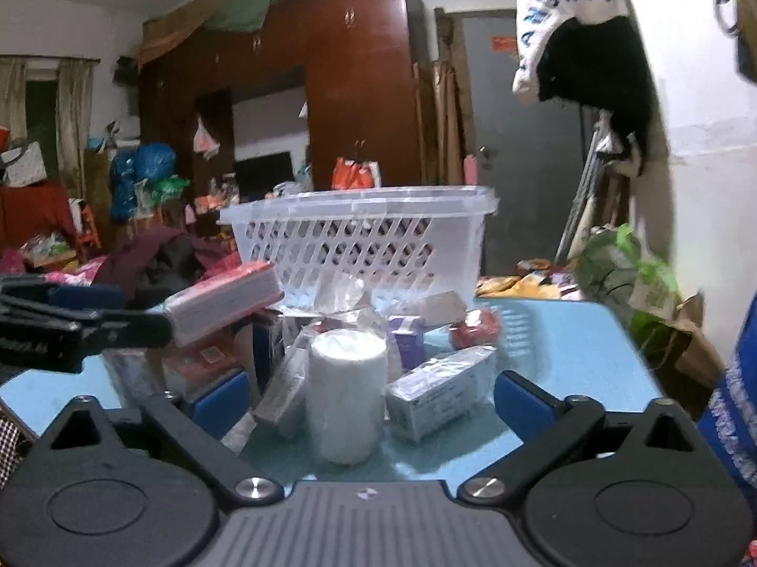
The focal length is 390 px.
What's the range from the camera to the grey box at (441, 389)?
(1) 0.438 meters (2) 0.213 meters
(2)

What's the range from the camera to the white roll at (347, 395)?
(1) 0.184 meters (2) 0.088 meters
(1)

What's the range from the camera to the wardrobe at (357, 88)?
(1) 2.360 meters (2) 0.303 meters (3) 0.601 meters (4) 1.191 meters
(1)

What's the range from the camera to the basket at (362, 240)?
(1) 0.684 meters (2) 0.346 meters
(2)

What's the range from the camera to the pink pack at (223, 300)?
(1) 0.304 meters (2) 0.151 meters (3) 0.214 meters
(3)

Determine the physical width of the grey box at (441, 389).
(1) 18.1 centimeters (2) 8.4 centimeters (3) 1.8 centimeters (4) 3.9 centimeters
(4)

